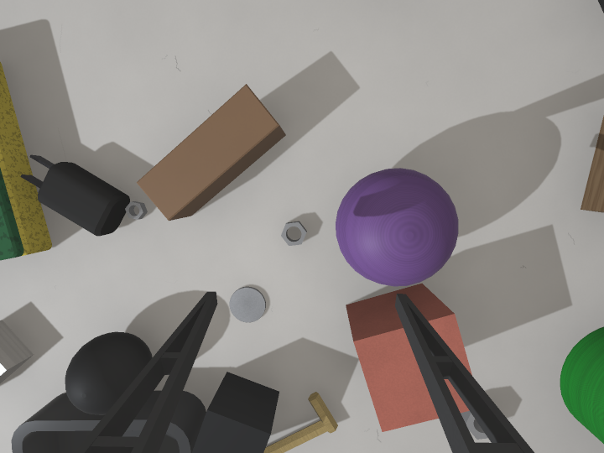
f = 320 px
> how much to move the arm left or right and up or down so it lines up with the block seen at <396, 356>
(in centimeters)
Right: 4.1 centimetres, down: 4.6 centimetres
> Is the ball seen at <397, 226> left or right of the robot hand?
Right
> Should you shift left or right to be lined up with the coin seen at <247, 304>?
Left
